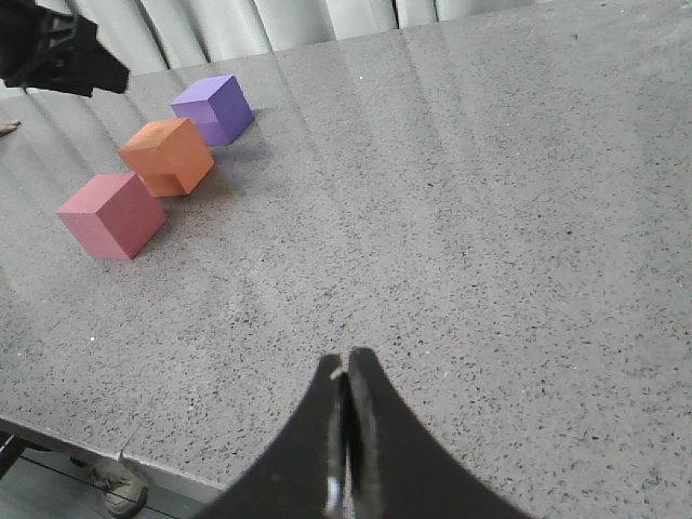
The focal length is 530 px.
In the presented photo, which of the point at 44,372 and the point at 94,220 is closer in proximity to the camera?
the point at 44,372

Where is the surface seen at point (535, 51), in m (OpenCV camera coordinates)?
(0.187, -0.198, 0.538)

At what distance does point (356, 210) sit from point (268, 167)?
0.161 meters

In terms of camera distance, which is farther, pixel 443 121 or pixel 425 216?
pixel 443 121

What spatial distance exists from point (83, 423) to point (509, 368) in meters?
0.287

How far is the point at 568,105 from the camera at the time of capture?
0.445m

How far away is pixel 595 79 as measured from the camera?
45.9 cm

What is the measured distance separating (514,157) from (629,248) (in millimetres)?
134

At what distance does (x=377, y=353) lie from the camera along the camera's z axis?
320 millimetres

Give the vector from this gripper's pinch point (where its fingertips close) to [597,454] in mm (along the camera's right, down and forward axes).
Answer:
(107, 58, 116)

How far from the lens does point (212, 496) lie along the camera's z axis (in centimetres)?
29.7

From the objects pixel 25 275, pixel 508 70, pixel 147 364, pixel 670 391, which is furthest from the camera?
pixel 25 275

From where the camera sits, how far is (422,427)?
0.083 meters

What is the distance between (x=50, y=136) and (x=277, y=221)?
759mm

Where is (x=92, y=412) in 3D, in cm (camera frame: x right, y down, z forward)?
(-18.0, 11.5, 37.3)

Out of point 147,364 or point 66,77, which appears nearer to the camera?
point 147,364

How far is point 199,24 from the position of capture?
89.8 centimetres

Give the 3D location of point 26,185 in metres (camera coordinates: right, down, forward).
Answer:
(-0.508, -0.099, 0.838)

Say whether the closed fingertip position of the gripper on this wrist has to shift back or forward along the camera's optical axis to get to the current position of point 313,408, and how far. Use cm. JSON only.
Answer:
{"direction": "back", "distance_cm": 2.9}

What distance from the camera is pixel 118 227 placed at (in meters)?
0.495

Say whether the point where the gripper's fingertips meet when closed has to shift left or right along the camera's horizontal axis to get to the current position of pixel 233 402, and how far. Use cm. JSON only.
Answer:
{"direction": "left", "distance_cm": 7.4}

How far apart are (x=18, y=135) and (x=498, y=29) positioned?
100.0 cm

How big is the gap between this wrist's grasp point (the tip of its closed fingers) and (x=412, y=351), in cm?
20.0

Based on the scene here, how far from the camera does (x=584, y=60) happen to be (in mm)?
489

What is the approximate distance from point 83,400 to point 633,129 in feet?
1.464

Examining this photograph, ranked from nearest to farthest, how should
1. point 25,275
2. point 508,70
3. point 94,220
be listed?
1. point 94,220
2. point 508,70
3. point 25,275

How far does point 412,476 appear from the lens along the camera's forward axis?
69mm
